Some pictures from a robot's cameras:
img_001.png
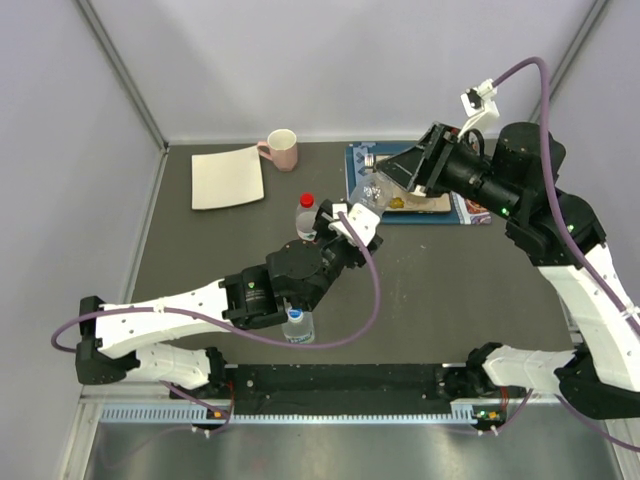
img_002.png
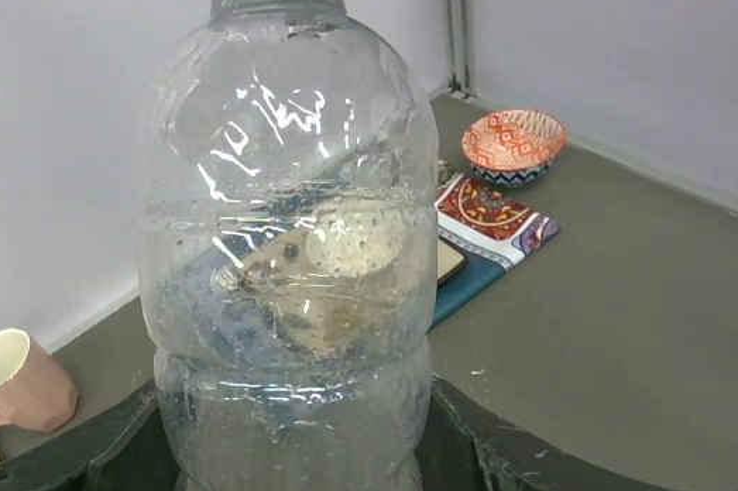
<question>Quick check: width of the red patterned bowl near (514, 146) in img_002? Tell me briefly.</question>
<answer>Roughly 11.6 cm.</answer>
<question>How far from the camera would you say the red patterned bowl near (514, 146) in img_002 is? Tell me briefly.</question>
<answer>68.8 cm or so.</answer>
